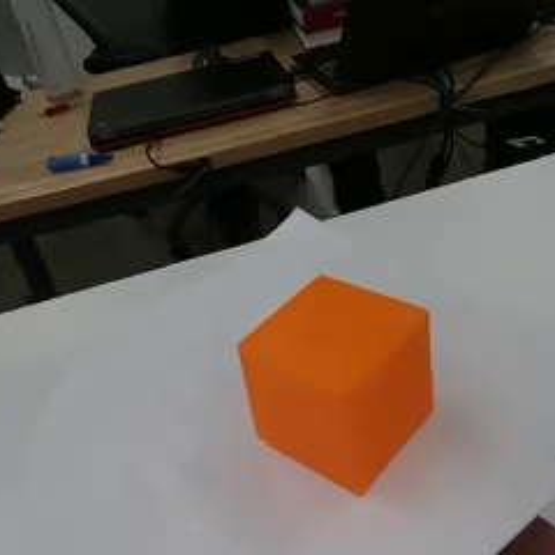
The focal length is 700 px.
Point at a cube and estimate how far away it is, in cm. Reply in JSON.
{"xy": [338, 380], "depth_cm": 23.4}
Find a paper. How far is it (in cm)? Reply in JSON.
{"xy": [79, 440], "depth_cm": 30.3}
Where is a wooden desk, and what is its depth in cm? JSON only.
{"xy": [40, 163], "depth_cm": 122.2}
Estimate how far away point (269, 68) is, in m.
1.273
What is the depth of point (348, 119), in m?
1.101
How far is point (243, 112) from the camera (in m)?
1.180
